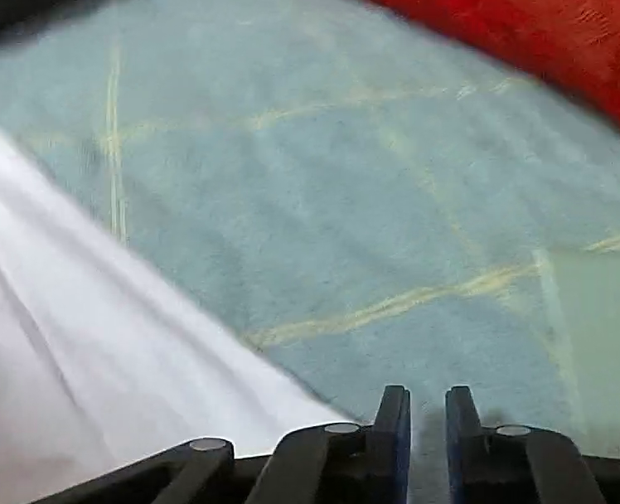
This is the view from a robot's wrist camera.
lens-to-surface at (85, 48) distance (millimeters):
430
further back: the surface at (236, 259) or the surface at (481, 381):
surface at (236, 259)
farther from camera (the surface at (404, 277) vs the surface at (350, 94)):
surface at (350, 94)
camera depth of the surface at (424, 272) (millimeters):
259
